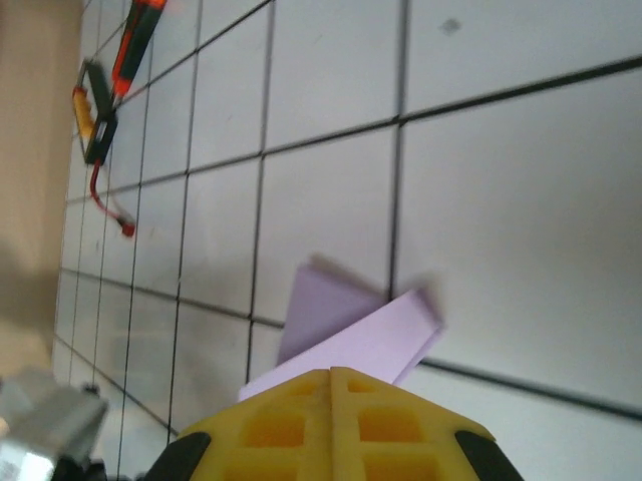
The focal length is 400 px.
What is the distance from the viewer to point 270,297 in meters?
0.227

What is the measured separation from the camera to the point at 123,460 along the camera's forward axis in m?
0.367

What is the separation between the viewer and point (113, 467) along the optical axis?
1.264 feet

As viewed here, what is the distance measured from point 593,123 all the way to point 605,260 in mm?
42

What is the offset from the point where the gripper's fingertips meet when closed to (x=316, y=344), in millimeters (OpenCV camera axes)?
(-4, 15, 104)

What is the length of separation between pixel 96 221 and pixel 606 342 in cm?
51.3

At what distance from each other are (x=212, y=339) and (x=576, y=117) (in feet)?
0.776

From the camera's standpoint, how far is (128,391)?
1.211ft

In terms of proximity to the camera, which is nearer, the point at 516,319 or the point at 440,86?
the point at 516,319

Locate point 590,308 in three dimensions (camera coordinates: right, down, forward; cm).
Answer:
(8.1, 1.9, 11.8)

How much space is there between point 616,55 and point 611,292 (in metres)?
0.071

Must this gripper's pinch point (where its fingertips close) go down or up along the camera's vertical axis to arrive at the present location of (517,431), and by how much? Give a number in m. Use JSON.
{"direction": "down", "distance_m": 0.027}

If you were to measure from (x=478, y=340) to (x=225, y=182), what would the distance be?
0.195m

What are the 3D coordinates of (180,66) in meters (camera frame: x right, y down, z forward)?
(-0.121, -0.154, 0.339)

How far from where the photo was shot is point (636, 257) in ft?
0.363

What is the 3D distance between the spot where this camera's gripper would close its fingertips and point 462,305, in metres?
0.074

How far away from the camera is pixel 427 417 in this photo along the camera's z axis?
0.067 m

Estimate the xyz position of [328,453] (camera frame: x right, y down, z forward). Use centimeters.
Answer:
(0.1, 3.1, 5.8)

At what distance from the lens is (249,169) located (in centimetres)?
25.2

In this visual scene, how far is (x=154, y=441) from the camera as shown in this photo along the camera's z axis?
1.059ft

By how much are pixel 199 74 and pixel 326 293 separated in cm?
22.0

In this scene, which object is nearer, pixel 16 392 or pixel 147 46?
pixel 16 392

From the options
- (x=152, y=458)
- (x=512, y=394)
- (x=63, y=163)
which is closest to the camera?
(x=512, y=394)

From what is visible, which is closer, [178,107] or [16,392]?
[16,392]

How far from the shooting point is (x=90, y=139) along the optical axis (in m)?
0.460

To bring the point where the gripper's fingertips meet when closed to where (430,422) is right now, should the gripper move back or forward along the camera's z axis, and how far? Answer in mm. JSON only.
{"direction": "back", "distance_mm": 28}

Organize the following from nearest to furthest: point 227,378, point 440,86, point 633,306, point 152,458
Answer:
point 633,306, point 440,86, point 227,378, point 152,458
